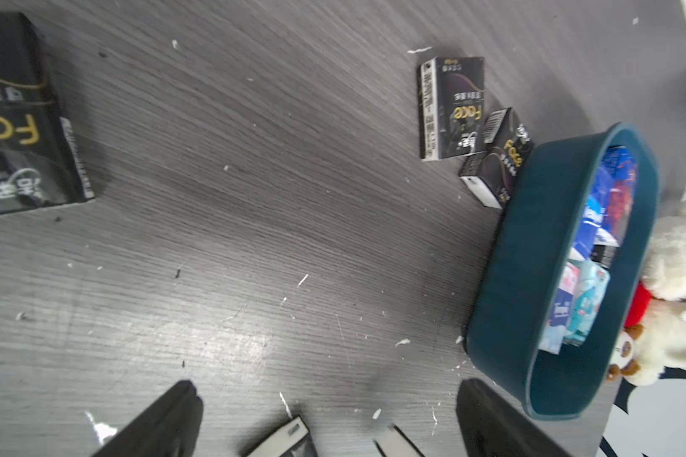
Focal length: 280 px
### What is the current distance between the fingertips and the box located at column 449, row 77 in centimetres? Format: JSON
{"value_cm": 19.9}

